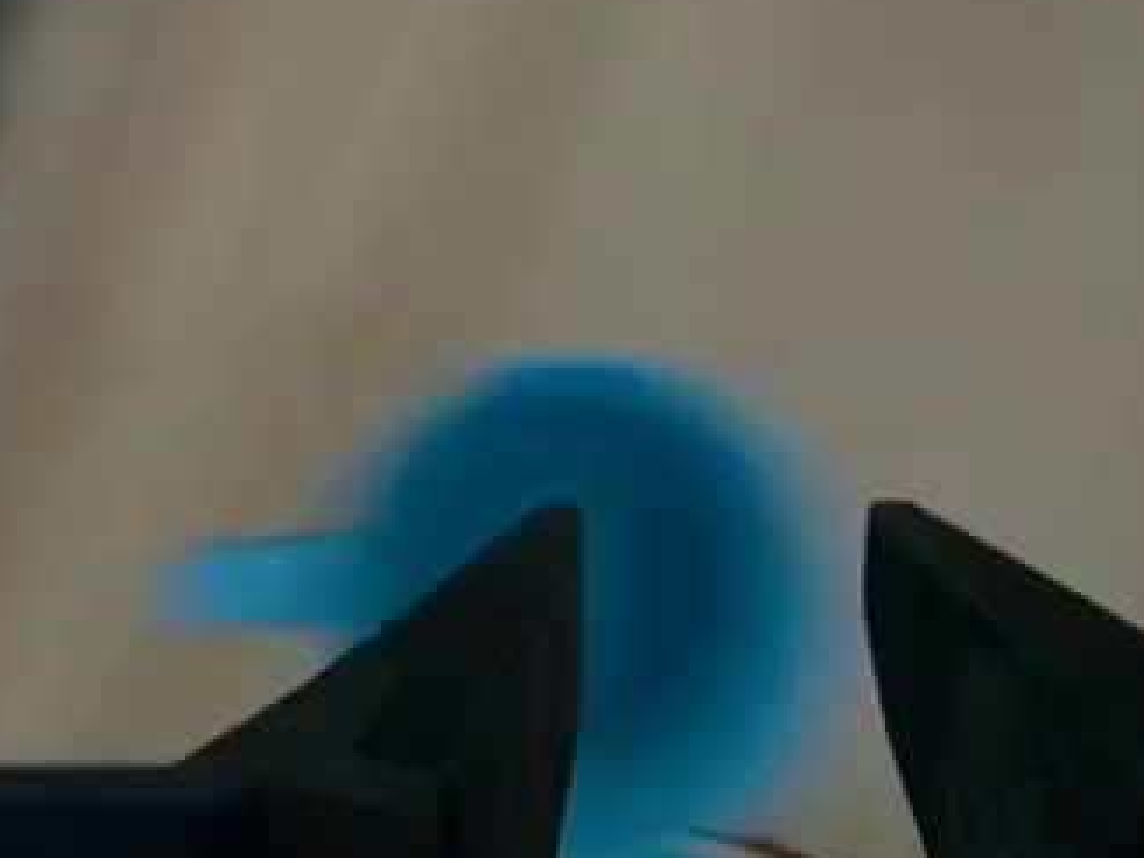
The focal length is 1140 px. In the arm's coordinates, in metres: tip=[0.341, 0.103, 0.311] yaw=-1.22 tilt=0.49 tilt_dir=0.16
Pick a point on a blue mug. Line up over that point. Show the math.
Blue mug: pixel (606, 436)
Where the gripper would land: (651, 543)
Gap right in the image ≈ -0.008 m
Gap up in the image ≈ 0.018 m
Image right, in the arm's axes = (cos(yaw), sin(yaw)) = (cos(-1.22), sin(-1.22)) = (0.344, -0.939)
Image up, in the arm's axes = (-sin(yaw), cos(yaw)) = (0.939, 0.344)
Move = gap right × image right + gap up × image up = -0.008 × (0.344, -0.939) + 0.018 × (0.939, 0.344) = (0.014, 0.014) m
Goal = tip + move = (0.341, 0.103) + (0.014, 0.014) = (0.355, 0.117) m
Distance to move = √(0.014² + 0.014²) = 0.01980 m
Lined up to begin with (within 0.02 m)? 0.01980 < 0.02, so yes
